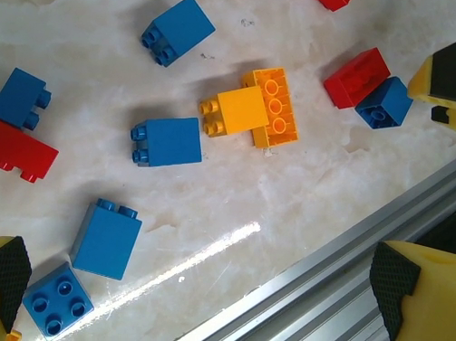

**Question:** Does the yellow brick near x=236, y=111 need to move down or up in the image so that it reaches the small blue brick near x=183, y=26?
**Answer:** Up

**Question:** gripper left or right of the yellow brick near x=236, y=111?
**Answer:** Left

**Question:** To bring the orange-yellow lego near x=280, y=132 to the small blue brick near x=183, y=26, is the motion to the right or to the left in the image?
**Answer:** Left

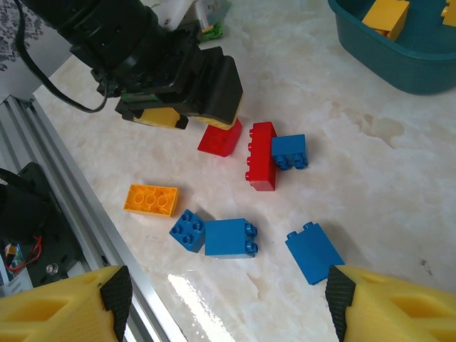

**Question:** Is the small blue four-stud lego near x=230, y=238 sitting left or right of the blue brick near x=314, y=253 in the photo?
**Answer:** Left

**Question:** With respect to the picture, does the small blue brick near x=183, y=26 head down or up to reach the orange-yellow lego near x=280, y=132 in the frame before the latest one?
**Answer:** Down

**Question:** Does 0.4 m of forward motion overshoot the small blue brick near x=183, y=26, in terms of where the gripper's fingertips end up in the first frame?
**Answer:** Yes

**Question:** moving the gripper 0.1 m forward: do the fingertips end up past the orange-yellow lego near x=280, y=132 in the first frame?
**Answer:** No

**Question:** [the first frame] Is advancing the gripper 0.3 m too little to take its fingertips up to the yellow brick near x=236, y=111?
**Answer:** No

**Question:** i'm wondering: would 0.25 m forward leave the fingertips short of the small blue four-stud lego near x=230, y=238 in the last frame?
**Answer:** No

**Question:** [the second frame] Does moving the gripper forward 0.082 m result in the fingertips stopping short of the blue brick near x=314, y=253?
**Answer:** Yes

